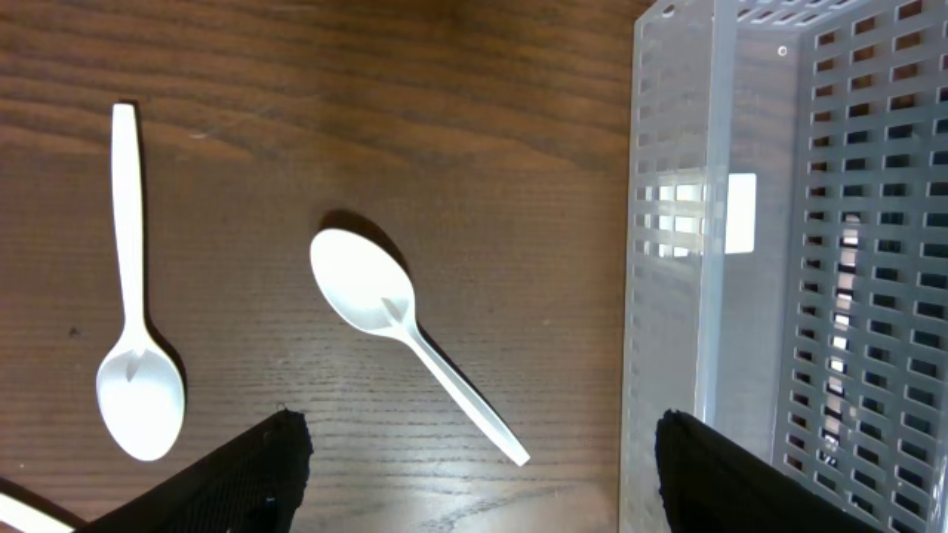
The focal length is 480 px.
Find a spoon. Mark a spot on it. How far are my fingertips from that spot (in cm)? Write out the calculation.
Where the fingertips would meet: pixel (472, 437), depth ≈ 9.5 cm
Spoon: pixel (363, 282), depth ≈ 23.7 cm
Forward = object depth − fingertip depth = 23.7 − 9.5 = 14.2 cm
Right of the fingertips ≈ -5.5 cm
Down from the fingertips ≈ -2.7 cm
Straight-line distance = √(forward² + right² + down²) = √(14.2² + (-5.5)² + (-2.7)²) = 15.5 cm
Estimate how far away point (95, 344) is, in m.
0.228
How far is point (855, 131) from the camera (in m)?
0.244
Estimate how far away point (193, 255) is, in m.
0.230
